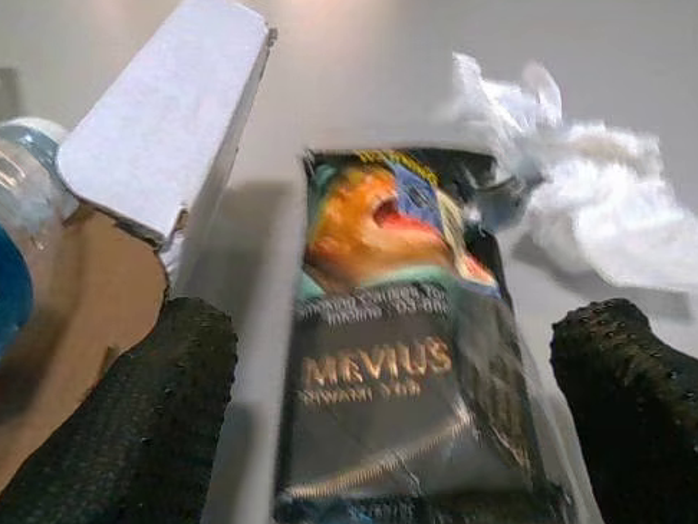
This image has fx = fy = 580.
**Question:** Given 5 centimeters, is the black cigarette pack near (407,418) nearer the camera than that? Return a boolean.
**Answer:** false

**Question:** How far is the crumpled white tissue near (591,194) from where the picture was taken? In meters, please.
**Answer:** 0.150 meters

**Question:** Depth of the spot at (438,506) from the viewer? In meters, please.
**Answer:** 0.086 meters

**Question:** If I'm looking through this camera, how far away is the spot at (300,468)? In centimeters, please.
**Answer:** 9.1 centimeters

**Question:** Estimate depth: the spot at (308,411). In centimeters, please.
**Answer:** 9.9 centimeters

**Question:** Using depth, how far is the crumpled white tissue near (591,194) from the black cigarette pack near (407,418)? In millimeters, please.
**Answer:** 88 millimeters

